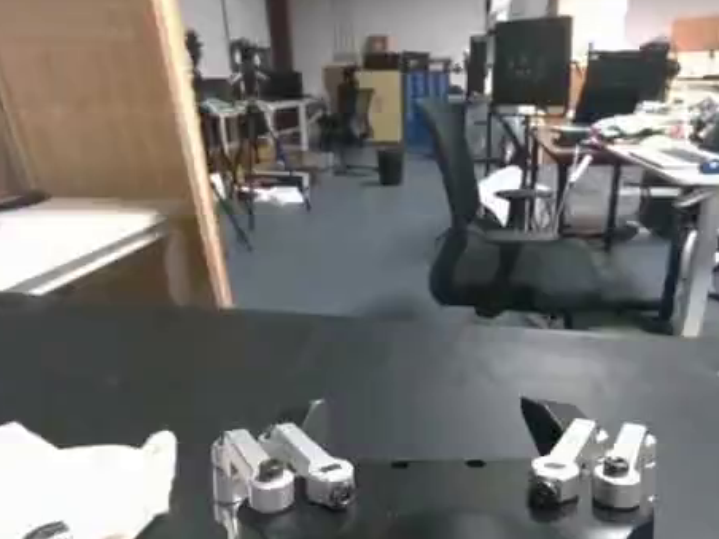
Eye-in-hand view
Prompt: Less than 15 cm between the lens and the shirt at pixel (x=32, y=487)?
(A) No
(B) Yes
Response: A

